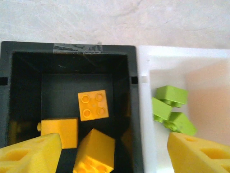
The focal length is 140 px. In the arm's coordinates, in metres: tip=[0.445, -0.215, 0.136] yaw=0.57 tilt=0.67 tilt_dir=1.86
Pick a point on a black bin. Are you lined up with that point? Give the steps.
Black bin: pixel (132, 108)
Going straight down, the gripper lands at: (97, 126)
Offset right in the picture ~ 0.025 m
Offset up in the picture ~ 0.022 m
Picture right, in the arm's axes = (cos(yaw), sin(yaw)) = (cos(0.57), sin(0.57)) = (0.842, 0.540)
Picture up, in the arm's axes = (-sin(yaw), cos(yaw)) = (-0.540, 0.842)
Move = offset right * picture right + offset up * picture up = 0.025 * (0.842, 0.540) + 0.022 * (-0.540, 0.842) = (0.009, 0.032) m
Target = tip + move = (0.445, -0.215) + (0.009, 0.032) = (0.454, -0.183) m
Length of the move = sqrt(0.009**2 + 0.032**2) = 0.033 m
Lined up (within 0.02 m)? 0.033 >= 0.02, so no
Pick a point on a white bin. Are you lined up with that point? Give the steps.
White bin: pixel (145, 63)
Going straight down, the gripper lands at: (97, 126)
Offset right in the picture ~ 0.038 m
Offset up in the picture ~ 0.066 m
Picture right, in the arm's axes = (cos(yaw), sin(yaw)) = (cos(0.57), sin(0.57)) = (0.842, 0.540)
Picture up, in the arm's axes = (-sin(yaw), cos(yaw)) = (-0.540, 0.842)
Move = offset right * picture right + offset up * picture up = 0.038 * (0.842, 0.540) + 0.066 * (-0.540, 0.842) = (-0.004, 0.076) m
Target = tip + move = (0.445, -0.215) + (-0.004, 0.076) = (0.441, -0.139) m
Length of the move = sqrt((-0.004)**2 + 0.076**2) = 0.076 m
Lined up (within 0.02 m)? 0.076 >= 0.02, so no
